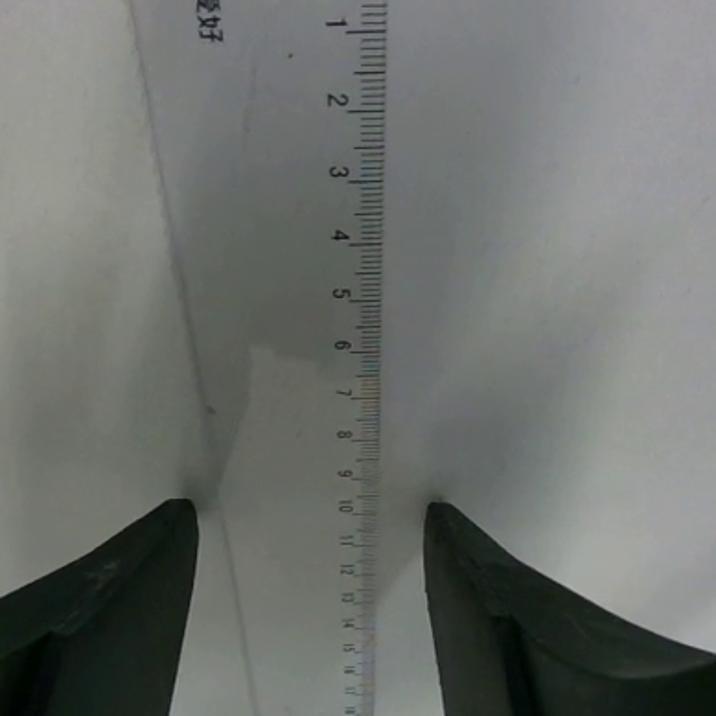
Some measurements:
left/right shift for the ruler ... 4 millimeters to the left
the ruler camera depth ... 99 millimeters
